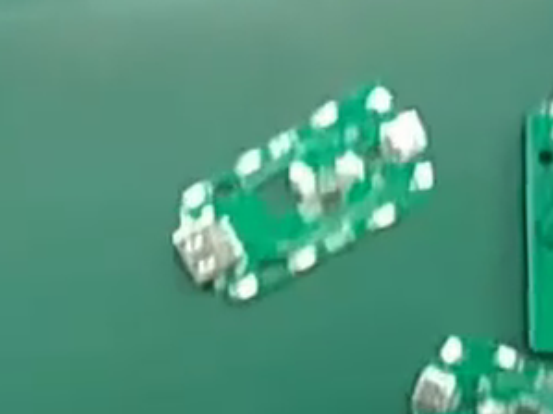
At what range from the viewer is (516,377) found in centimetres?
33.9

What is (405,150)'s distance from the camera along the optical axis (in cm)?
34.4

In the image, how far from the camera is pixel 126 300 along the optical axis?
36.2 cm

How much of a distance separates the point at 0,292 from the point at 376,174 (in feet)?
0.33

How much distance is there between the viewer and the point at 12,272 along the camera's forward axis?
36.2 centimetres

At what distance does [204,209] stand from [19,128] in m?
0.06

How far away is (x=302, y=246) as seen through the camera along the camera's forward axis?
34.2 centimetres

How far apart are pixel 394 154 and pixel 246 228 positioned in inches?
1.58

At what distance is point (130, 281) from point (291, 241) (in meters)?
0.05

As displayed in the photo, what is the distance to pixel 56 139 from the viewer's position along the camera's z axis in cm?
36.8

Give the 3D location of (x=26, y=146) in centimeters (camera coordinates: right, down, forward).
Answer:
(-6.3, -1.5, 36.7)

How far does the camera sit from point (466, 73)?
0.35 metres

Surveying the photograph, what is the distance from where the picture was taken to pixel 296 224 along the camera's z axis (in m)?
0.34

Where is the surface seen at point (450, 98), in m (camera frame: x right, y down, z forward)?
(0.043, -0.027, 0.351)

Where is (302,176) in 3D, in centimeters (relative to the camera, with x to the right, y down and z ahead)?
(0.6, -0.7, 34.1)

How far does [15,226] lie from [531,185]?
13.1 centimetres

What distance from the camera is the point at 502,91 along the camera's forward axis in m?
0.35

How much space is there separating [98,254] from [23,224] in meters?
0.02
